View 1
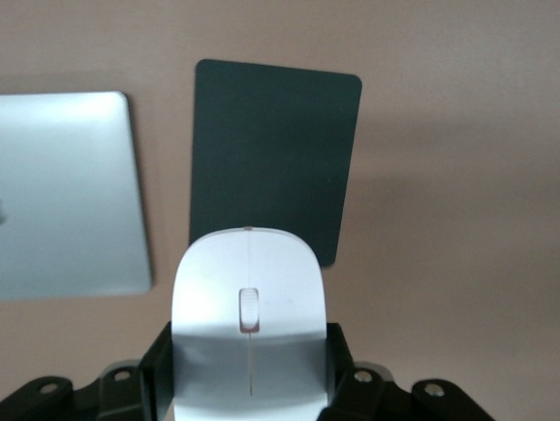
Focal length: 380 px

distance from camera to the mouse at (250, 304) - 140 mm
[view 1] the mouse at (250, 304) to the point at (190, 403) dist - 44 mm
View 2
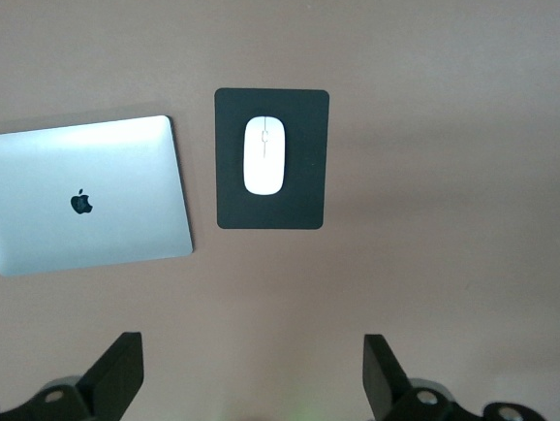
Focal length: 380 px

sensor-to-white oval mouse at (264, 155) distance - 543 mm
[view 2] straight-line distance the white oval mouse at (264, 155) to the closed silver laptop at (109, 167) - 227 mm
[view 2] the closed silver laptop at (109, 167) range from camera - 542 mm
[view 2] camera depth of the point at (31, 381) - 636 mm
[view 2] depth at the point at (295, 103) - 542 mm
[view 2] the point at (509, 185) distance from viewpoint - 597 mm
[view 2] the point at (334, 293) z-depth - 628 mm
